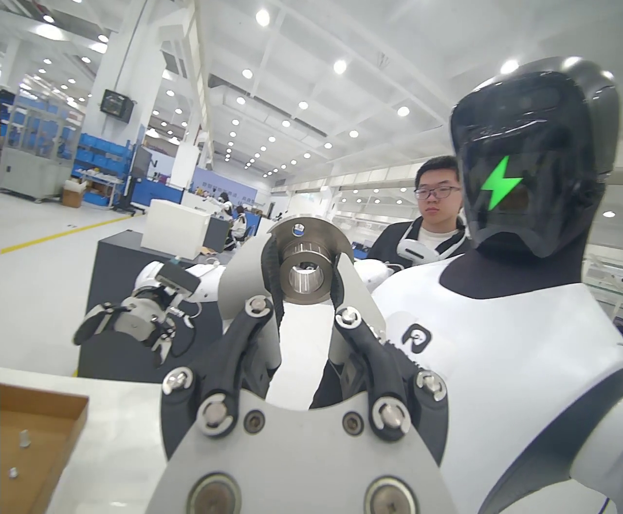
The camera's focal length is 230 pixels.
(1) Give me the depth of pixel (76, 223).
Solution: Roughly 3.85 m
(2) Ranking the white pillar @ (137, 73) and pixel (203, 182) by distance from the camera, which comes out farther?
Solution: Pixel (203, 182)
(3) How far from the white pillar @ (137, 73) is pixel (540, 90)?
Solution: Roughly 6.41 m
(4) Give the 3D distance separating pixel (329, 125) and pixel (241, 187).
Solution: Roughly 3.04 m
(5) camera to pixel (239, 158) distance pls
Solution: Roughly 7.20 m
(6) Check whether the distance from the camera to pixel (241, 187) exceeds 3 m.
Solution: Yes
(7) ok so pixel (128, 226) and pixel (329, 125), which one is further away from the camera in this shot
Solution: Pixel (329, 125)
